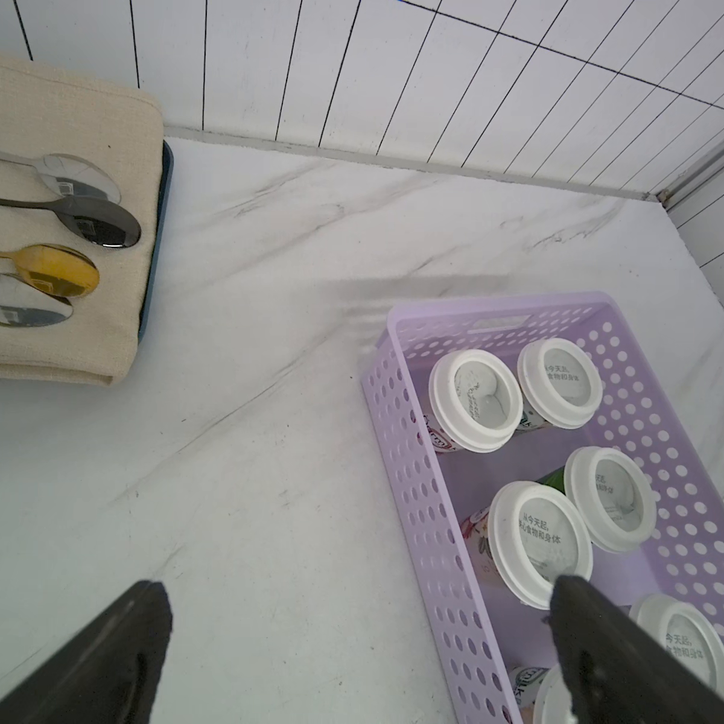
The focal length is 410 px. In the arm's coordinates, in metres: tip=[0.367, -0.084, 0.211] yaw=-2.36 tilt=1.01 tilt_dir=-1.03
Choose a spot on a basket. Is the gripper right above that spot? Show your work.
Basket: pixel (412, 501)
Spot straight below the gripper: (234, 595)
Gap right in the image ≈ 0.112 m
Gap up in the image ≈ 0.055 m
Image right, in the arm's axes = (cos(yaw), sin(yaw)) = (cos(-2.36), sin(-2.36)) = (-0.710, -0.704)
Image up, in the arm's axes = (-sin(yaw), cos(yaw)) = (0.704, -0.710)
Move = gap right · image right + gap up · image up = 0.112 · (-0.710, -0.704) + 0.055 · (0.704, -0.710) = (-0.041, -0.118) m
New position = tip + move = (0.367, -0.084) + (-0.041, -0.118) = (0.326, -0.202) m
Distance to move = √((-0.041)² + (-0.118)²) = 0.125 m
Lined up (within 0.02 m)? 0.125 ≥ 0.02, so no
